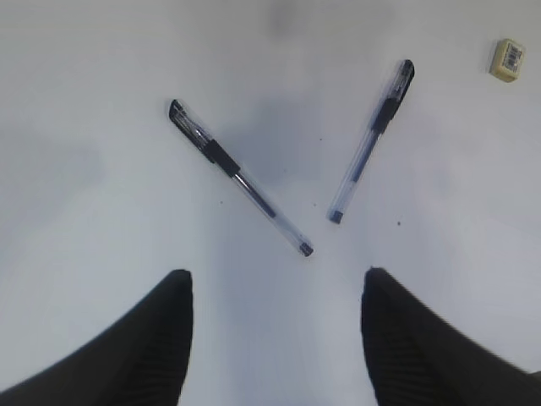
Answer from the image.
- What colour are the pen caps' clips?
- The clips are black.
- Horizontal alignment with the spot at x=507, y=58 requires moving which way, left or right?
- right
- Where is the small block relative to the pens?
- To the right of both pens
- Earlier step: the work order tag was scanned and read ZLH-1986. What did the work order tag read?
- ZLH-1986
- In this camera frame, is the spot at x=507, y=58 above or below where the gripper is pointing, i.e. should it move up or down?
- up
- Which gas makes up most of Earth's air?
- Nitrogen
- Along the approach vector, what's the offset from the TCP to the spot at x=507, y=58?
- 11.0 inches
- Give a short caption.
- Gripper above two pens and a small block
